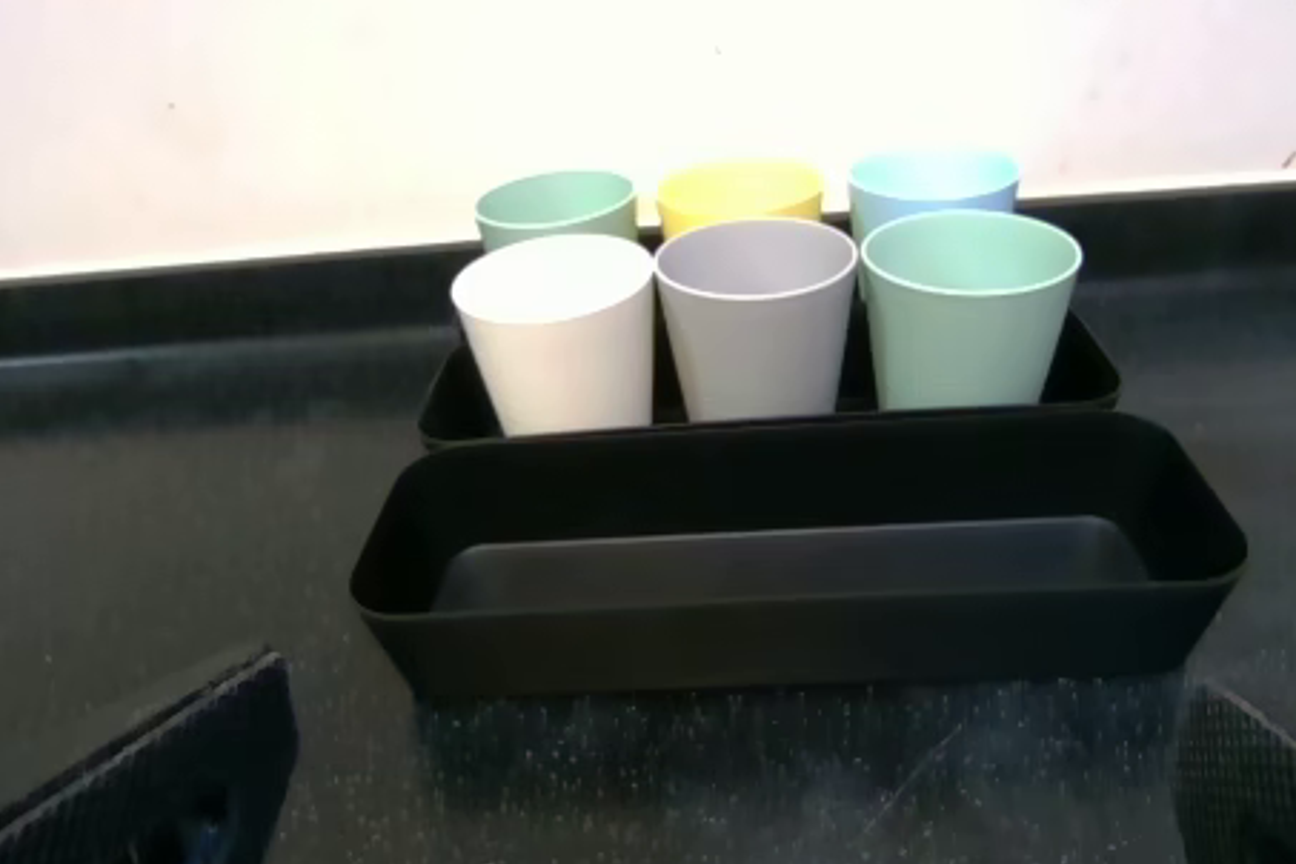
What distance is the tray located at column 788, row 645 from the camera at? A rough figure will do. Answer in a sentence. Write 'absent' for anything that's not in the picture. The depth is 27 centimeters.
